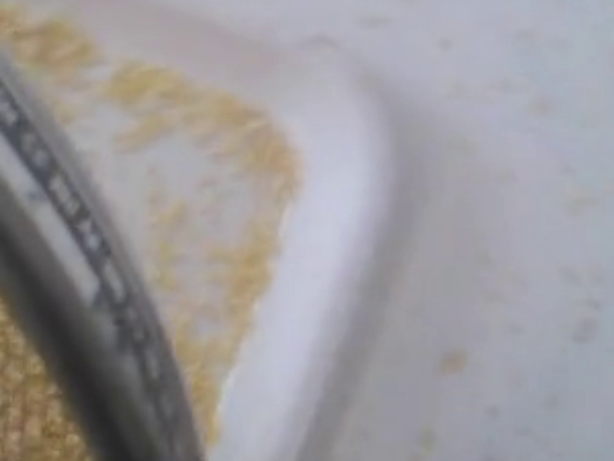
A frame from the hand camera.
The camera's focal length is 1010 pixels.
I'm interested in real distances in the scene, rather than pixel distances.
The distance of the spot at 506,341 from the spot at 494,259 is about 0.016 m.
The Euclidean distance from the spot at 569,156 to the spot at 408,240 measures 0.033 m.
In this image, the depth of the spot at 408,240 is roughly 0.198 m.
